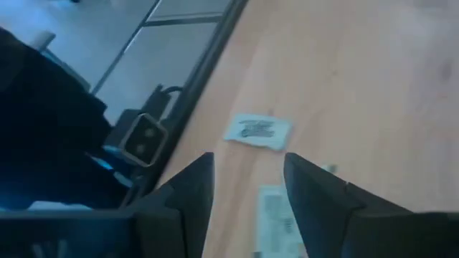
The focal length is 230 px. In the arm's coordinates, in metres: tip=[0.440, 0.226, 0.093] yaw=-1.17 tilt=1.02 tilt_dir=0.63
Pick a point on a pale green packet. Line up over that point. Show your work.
Pale green packet: pixel (262, 131)
Where the gripper would land: (283, 218)
Gap right in the image ≈ -0.010 m
Gap up in the image ≈ 0.082 m
Image right, in the arm's axes = (cos(yaw), sin(yaw)) = (cos(-1.17), sin(-1.17)) = (0.390, -0.921)
Image up, in the arm's axes = (-sin(yaw), cos(yaw)) = (0.921, 0.390)
Move = gap right × image right + gap up × image up = -0.010 × (0.390, -0.921) + 0.082 × (0.921, 0.390) = (0.072, 0.041) m
New position = tip + move = (0.440, 0.226) + (0.072, 0.041) = (0.512, 0.267) m
Length of the move = √(0.072² + 0.041²) = 0.083 m
Lined up before moving (within 0.02 m)? 0.083 ≥ 0.02, so no
